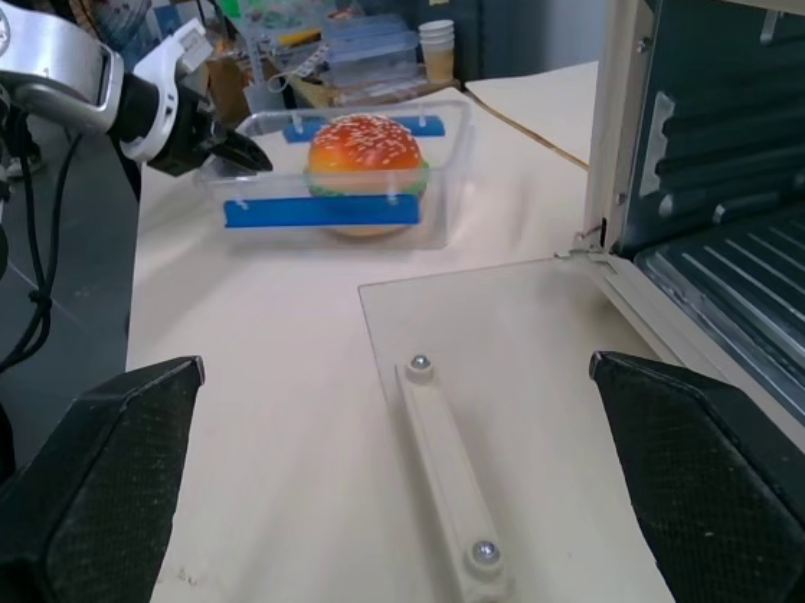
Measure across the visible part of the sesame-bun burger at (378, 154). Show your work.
True size: about 8.4 cm
Edge pixels: (310, 153), (421, 156)
Size in pixels = sqrt((421 - 310)^2 + (156 - 153)^2) = 111 px
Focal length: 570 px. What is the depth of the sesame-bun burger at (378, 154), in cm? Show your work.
Depth = focal length * true size / size in pixels = 570 * 8.4 / 111 = 43.1 cm
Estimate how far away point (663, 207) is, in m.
0.315
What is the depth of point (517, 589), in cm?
21.7
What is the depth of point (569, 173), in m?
0.487
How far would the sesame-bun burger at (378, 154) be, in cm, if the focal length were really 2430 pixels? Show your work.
Depth = focal length * true size / size in pixels = 2430 * 8.4 / 111 = 183.9 cm
